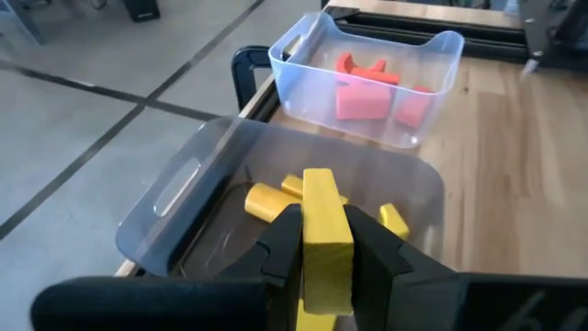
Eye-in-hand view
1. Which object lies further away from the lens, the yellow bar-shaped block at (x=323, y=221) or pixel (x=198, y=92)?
pixel (x=198, y=92)
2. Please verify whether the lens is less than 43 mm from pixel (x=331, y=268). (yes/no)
no
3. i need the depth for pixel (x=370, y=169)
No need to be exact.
Estimated at 248 mm.
